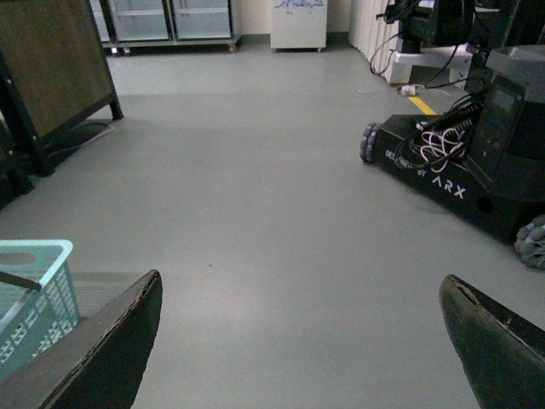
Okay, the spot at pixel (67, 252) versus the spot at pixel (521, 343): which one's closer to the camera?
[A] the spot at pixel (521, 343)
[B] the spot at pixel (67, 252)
A
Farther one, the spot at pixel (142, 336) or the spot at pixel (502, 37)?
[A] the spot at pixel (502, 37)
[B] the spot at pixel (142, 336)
A
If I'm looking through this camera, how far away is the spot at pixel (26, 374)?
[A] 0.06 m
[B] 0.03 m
A
